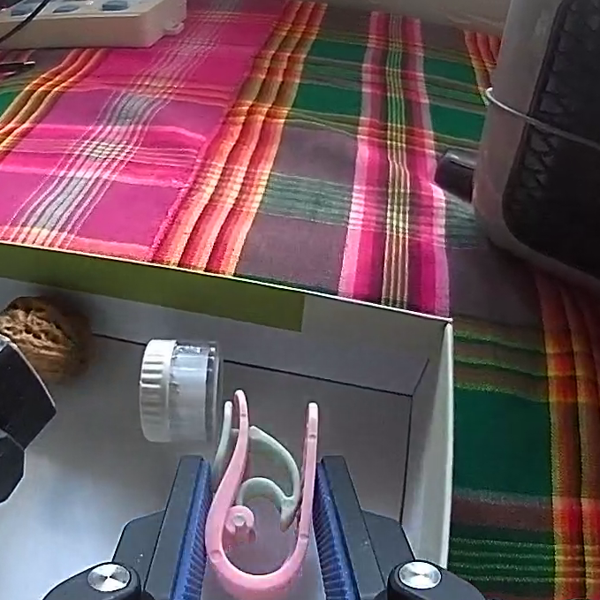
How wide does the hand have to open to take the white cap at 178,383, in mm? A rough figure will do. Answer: 19 mm.
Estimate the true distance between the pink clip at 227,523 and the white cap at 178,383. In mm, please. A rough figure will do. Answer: 36 mm.
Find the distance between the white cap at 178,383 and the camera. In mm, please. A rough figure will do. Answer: 128 mm.
